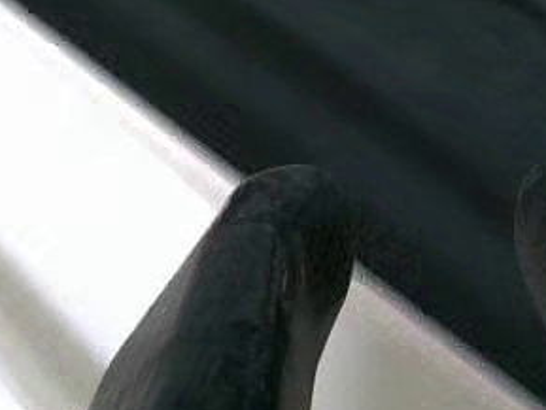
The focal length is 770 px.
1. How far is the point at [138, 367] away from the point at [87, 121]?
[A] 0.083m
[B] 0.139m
[B] 0.139m
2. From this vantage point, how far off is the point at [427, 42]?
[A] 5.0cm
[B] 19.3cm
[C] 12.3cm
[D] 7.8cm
[B] 19.3cm
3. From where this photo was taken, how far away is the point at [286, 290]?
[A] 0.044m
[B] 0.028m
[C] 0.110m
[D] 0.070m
[D] 0.070m
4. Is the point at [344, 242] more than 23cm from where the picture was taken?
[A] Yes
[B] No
[B] No
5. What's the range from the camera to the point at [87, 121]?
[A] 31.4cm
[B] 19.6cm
[B] 19.6cm
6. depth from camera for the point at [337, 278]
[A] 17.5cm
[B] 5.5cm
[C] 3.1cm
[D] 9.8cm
[D] 9.8cm
